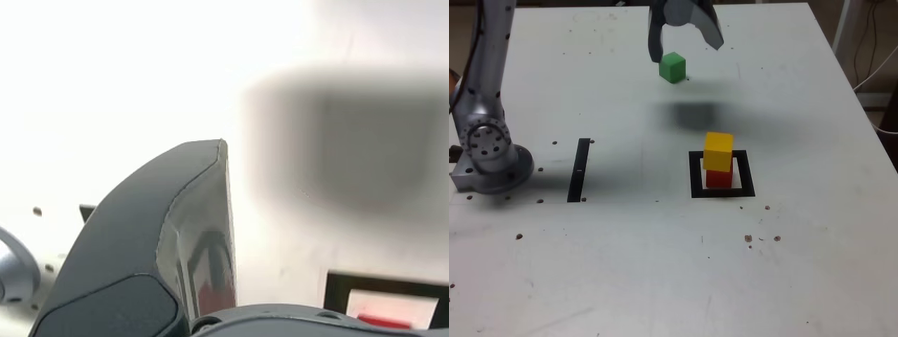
Hey, which is nearer the camera, the spot at (251,139) or the spot at (301,50)? Reply in plain English. The spot at (301,50).
Measured from the camera, is the spot at (116,259) farther than the spot at (297,175)? no
Does the spot at (362,130) or the spot at (271,195) sit farther from the camera? Reply in plain English. The spot at (271,195) is further away.
what is distance of the spot at (191,42) to the camera
A rough figure will do. Reply in plain English. The spot at (191,42) sits about 23 cm away.
